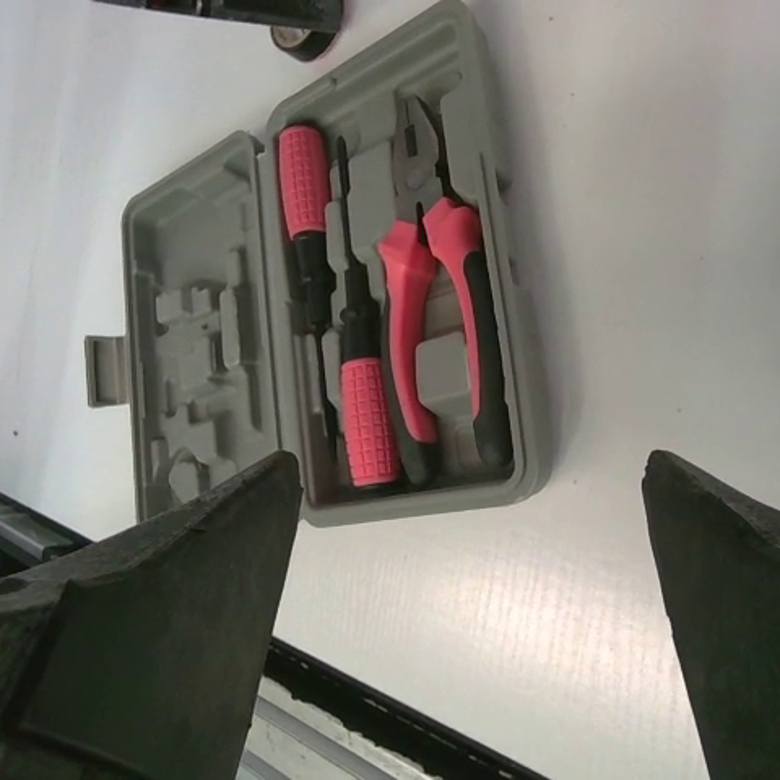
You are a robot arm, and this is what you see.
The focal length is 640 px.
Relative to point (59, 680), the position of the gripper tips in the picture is higher.
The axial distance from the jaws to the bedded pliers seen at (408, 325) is 10 cm.
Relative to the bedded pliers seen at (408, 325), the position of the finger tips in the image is lower.
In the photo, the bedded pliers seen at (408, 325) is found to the left of the gripper.
